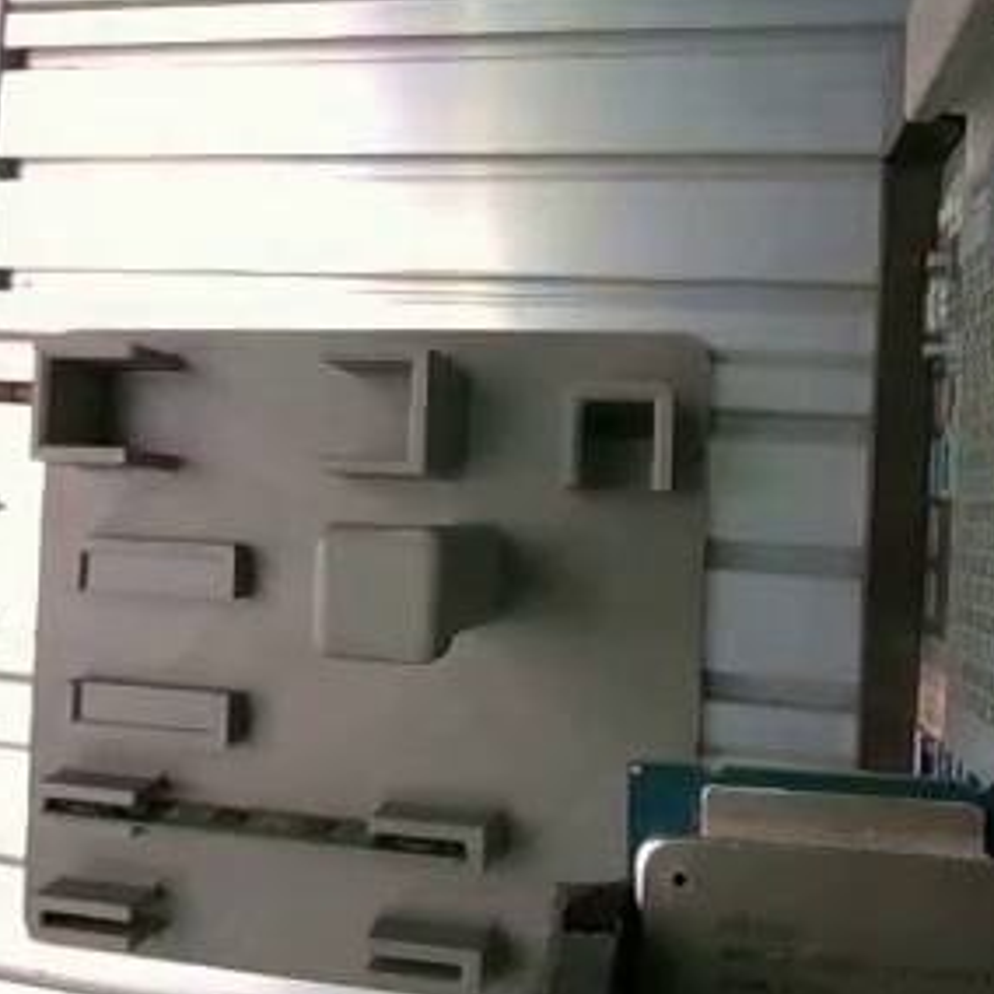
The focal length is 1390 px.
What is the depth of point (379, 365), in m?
0.410
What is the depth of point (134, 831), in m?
0.421
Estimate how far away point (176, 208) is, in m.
0.457
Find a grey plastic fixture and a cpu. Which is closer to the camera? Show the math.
Grey plastic fixture: at (355, 617), depth ≈ 29.3 cm
Cpu: at (827, 946), depth ≈ 15.4 cm
Comparison: 15.4 < 29.3
Answer: cpu
